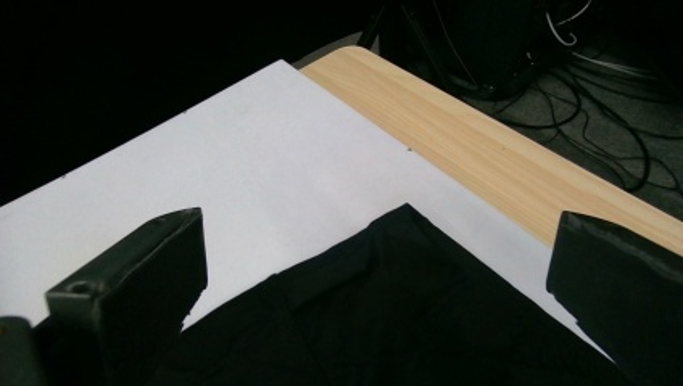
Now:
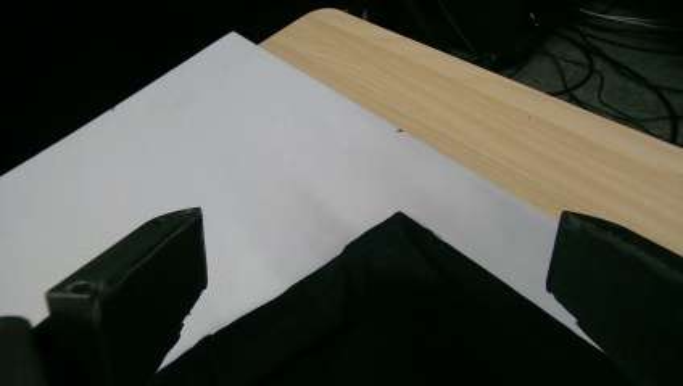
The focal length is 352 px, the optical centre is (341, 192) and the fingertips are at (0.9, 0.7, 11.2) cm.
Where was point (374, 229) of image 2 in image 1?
[390, 213]
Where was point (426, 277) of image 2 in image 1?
[422, 245]
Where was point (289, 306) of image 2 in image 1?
[331, 258]
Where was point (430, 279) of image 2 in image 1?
[425, 247]
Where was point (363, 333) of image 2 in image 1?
[379, 278]
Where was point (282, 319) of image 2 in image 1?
[326, 265]
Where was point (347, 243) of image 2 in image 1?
[371, 221]
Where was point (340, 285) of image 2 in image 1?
[366, 247]
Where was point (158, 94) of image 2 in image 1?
[222, 104]
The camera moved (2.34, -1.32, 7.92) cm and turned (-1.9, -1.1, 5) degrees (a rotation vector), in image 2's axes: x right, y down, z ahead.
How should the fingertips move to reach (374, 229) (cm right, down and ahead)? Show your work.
Match in image 1: (390, 213)
Lens distortion: small
With the camera's turn undone = (390, 213) rotated by (1.9, 1.1, -5) degrees = (398, 197)
Shift in y = 197 - 229 = -32 px
Pixels from centre = 197 - 192 = 5 px
Depth = (focal length · move down - pixels from centre · move ahead) / shift = (352 · (-1.32) - 5 · 7.92) / (-32) = (-464.64 - 39.6) / (-32) = -504.24 / (-32) = 15.8 cm
Right of the camera = (x - centre x) · depth / focal length = (374 - 341) · 15.8 / 352 = 1.5 cm
Down from the camera = (y - centre y) · depth / focal length = (229 - 192) · 15.8 / 352 = 1.7 cm
Offset = (right, down, depth) - fingertips = (1.5, 1.7, 15.8) - (0.9, 0.7, 11.2) = (0.6, 1.0, 4.6) cm
Between the fingers? no
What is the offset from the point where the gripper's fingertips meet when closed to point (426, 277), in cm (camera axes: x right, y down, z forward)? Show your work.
Match in image 1: (422, 245)
Lens distortion: small
With the camera's turn undone = (422, 245) rotated by (1.9, 1.1, -5) degrees = (433, 226)
Shift in y = 226 - 277 = -51 px
Pixels from centre = 226 - 192 = 34 px
Depth = (focal length · move down - pixels from centre · move ahead) / shift = (352 · (-1.32) - 34 · 7.92) / (-51) = (-464.64 - 269.28) / (-51) = -733.92 / (-51) = 14.4 cm
Right of the camera = (x - centre x) · depth / focal length = (426 - 341) · 14.4 / 352 = 3.5 cm
Down from the camera = (y - centre y) · depth / focal length = (277 - 192) · 14.4 / 352 = 3.5 cm
Offset = (right, down, depth) - fingertips = (3.5, 3.5, 14.4) - (0.9, 0.7, 11.2) = (2.6, 2.8, 3.2) cm
Between the fingers? no
